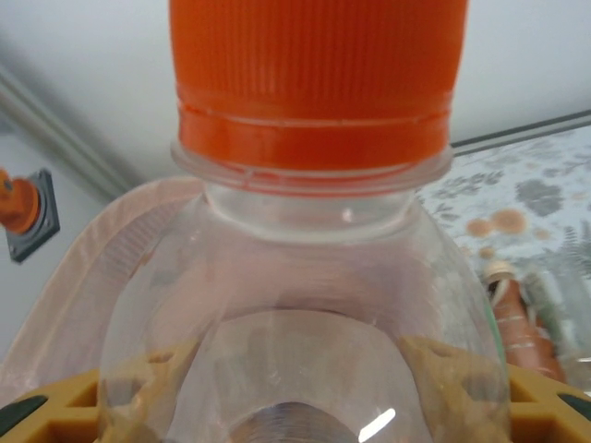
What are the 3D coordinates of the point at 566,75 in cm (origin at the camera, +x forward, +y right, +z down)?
(52.2, 39.9, -21.3)

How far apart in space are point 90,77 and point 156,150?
14.7 centimetres

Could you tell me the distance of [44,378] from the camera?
0.800ft

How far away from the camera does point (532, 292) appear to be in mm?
402

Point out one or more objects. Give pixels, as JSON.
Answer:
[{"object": "clear orange-capped bottle", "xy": [305, 277]}]

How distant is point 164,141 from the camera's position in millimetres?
558

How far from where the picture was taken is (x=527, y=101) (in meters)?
0.557

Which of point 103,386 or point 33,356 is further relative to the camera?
point 33,356

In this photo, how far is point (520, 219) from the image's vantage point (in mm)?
494

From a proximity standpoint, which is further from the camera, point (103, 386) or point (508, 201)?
point (508, 201)

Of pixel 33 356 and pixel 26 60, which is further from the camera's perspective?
pixel 26 60

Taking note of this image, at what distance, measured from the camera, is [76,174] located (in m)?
0.492

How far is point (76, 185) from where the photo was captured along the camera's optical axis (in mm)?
493

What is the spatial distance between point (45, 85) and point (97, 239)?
308 millimetres

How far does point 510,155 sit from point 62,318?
1.954 feet

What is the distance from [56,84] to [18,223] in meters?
0.184

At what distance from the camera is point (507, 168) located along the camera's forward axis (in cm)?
53.5

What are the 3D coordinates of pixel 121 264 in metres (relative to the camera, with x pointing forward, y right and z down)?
(0.271, -0.128, 0.032)
